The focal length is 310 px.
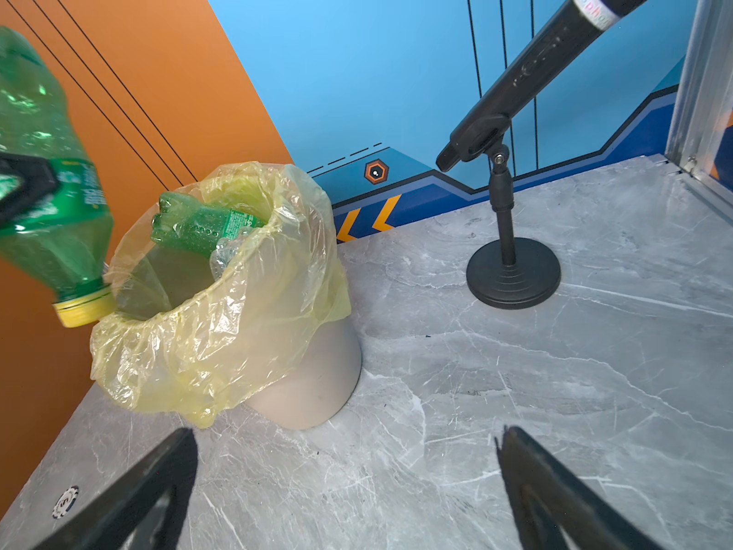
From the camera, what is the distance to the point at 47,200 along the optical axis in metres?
0.163

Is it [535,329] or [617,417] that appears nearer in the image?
[617,417]

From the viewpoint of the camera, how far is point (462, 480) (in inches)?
12.22

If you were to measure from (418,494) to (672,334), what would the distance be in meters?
0.293

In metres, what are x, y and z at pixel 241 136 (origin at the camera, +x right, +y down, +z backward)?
(-0.223, -0.229, -0.525)

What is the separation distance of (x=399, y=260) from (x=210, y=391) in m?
0.373

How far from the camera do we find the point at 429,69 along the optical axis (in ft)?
1.483

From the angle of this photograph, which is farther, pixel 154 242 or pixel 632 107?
pixel 632 107

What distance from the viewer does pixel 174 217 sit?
12.55 inches

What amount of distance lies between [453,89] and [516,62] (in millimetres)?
230

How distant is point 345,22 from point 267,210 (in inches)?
11.01

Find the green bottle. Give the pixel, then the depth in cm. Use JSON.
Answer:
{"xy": [28, 110], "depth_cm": 16.2}

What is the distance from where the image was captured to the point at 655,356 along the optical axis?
322mm

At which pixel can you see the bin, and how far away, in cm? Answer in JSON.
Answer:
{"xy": [307, 380], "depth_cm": 33.6}

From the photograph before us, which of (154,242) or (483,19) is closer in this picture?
(154,242)

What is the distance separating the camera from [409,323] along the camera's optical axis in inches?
17.85

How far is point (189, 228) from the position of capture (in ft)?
1.062

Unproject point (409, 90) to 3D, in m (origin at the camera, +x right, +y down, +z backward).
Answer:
(0.064, -0.265, -0.471)

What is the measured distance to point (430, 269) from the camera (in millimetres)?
507
